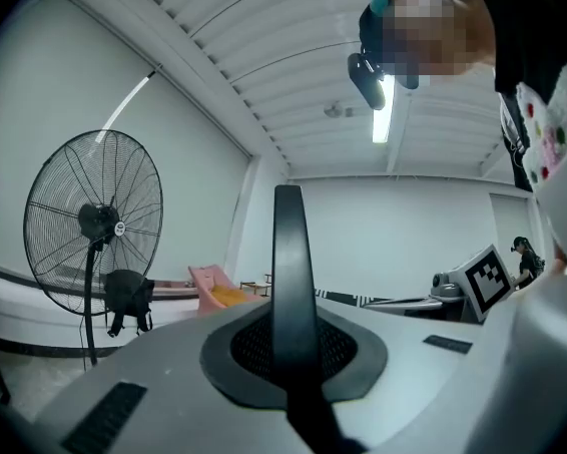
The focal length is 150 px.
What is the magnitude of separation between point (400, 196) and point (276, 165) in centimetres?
234.9

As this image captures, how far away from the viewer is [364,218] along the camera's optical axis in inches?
95.70

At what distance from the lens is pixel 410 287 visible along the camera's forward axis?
73.07 inches

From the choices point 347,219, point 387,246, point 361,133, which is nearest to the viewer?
point 361,133

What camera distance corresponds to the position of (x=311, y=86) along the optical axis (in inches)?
53.85

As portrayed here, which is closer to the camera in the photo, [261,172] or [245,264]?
[245,264]

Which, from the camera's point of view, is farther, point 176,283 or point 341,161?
point 341,161

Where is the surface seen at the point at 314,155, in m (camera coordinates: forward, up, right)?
(2.620, 1.331, 0.565)

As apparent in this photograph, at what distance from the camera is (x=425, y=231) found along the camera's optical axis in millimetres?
1951

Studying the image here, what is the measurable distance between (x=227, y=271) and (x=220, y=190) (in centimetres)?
107.3

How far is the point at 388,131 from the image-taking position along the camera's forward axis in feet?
4.33

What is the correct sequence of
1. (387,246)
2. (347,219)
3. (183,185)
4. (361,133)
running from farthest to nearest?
(347,219) > (387,246) > (361,133) > (183,185)

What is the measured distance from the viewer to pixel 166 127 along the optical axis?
1150 millimetres

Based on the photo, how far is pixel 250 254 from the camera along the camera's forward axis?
2183mm

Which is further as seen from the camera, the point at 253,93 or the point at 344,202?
the point at 344,202

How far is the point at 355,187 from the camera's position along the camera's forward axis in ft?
8.64

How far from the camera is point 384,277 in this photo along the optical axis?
2068 mm

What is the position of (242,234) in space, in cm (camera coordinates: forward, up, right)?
(201.8, -9.6, -55.0)

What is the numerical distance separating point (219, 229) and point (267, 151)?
4.962ft

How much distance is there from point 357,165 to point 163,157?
2959mm

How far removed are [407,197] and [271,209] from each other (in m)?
2.46

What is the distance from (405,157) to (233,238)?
3.09 meters

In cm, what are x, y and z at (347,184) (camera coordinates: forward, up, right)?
(271.1, 81.2, 122.5)
